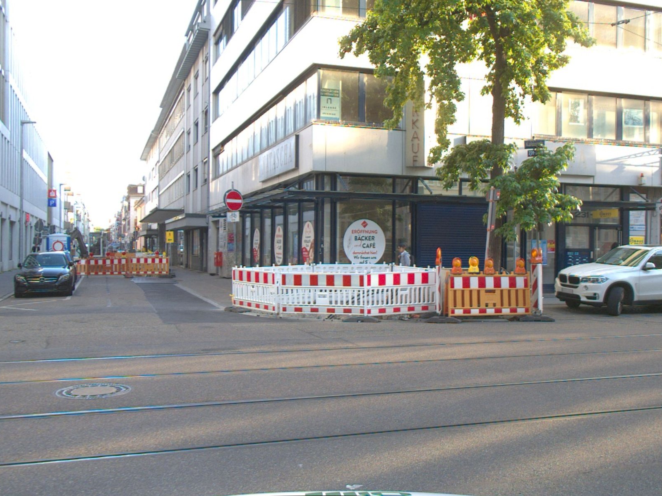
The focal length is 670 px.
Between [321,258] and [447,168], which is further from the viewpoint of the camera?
[321,258]

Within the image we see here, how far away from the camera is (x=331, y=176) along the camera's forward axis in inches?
805

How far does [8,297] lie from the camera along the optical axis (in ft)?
73.7

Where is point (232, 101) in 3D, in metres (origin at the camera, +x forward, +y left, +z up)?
(31.74, 4.68, 6.63)

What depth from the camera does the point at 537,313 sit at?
16124mm

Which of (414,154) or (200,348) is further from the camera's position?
(414,154)

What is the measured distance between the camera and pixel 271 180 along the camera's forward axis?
24.5 meters

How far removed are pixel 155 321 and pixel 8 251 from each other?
100.0 ft

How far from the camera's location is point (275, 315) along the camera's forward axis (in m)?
16.3

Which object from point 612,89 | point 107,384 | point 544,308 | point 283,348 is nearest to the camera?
point 107,384

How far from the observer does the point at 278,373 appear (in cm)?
836

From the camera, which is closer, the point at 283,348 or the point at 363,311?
the point at 283,348

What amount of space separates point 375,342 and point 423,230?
10.9 m

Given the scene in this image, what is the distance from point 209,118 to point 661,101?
23.7 meters

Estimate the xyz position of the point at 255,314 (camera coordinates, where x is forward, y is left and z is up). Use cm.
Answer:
(1642, 187, -157)

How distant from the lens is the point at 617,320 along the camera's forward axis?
15.3 metres

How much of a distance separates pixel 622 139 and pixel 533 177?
30.1 ft

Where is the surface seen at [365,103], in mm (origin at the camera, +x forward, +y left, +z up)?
(25339, -1299, 5214)

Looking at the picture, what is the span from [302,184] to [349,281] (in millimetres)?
7650

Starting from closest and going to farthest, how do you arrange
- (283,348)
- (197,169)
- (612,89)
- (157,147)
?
(283,348) → (612,89) → (197,169) → (157,147)

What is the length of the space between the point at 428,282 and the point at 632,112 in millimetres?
12609

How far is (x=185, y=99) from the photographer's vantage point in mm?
50435

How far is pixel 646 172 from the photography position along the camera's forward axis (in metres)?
23.7
